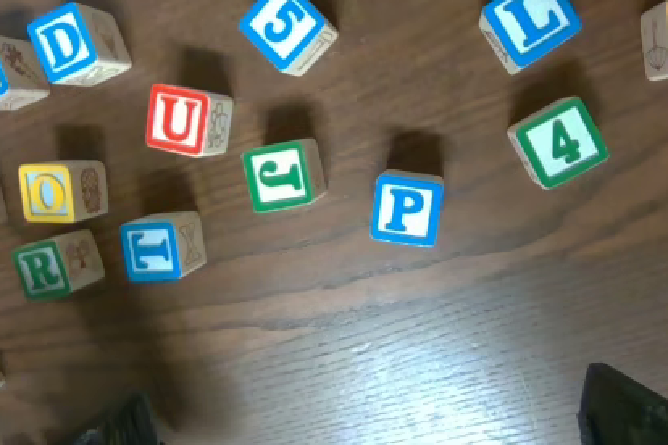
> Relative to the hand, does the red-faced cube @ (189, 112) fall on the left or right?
The answer is left.
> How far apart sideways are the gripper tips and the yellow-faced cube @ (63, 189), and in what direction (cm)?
14.9 cm left to line up with the yellow-faced cube @ (63, 189).
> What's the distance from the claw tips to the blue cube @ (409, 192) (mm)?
I estimate 153 mm.
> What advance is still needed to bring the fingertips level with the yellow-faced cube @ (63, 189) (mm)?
I'd say 179 mm.
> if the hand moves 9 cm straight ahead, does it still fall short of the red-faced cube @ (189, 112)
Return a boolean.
True
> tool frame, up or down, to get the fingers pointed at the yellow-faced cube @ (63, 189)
In the end effector's frame, the vertical direction toward the yellow-faced cube @ (63, 189) is down.
